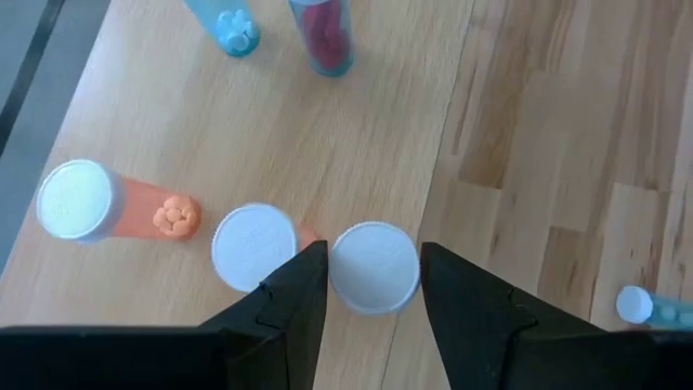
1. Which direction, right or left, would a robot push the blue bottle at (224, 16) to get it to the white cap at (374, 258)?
right
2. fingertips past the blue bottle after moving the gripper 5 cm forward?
no
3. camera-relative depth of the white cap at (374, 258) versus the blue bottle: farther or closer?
closer
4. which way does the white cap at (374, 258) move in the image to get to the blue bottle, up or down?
up
